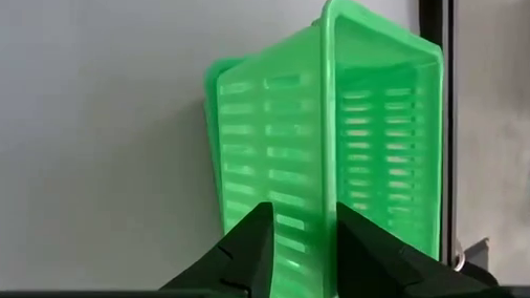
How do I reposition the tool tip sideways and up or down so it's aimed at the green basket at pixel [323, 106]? Right 0.1 in / up 1.5 in
